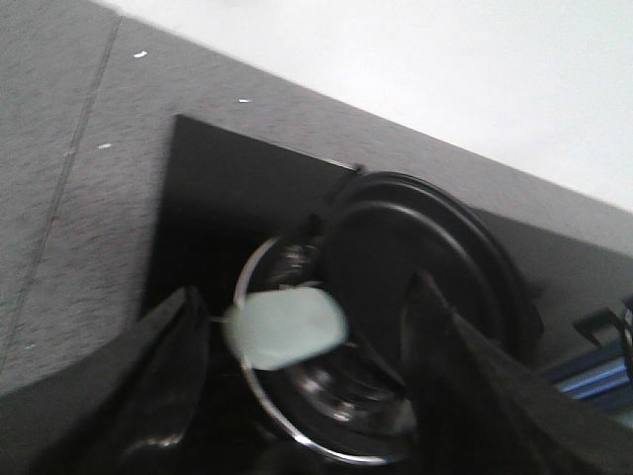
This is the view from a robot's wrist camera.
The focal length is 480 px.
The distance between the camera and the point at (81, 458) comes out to 2.5 in.
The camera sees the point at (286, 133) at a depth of 18.3 in.
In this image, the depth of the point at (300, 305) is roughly 8.6 in.
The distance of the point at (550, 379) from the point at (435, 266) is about 7.4 in.
